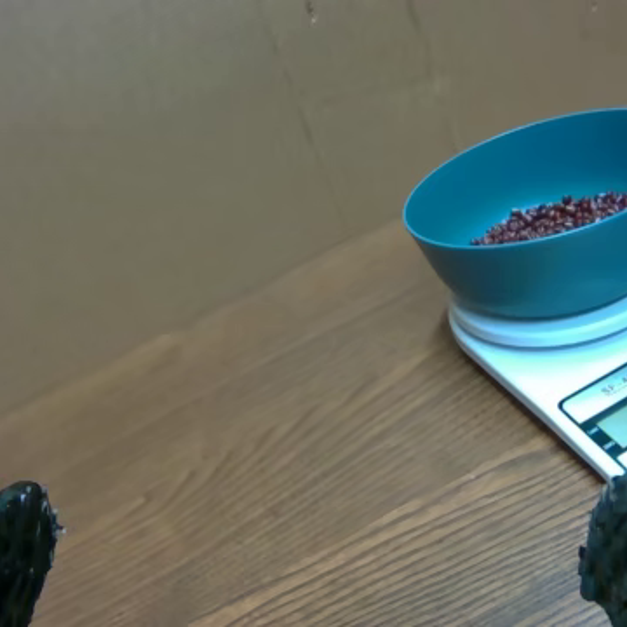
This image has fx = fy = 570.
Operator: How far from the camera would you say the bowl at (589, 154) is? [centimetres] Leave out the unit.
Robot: 37.8
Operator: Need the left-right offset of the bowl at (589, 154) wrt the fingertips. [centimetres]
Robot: right: 17.4
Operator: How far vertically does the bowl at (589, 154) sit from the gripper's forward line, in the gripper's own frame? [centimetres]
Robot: up: 0.3
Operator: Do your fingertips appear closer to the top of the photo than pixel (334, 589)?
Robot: yes
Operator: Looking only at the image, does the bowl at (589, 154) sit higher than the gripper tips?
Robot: yes
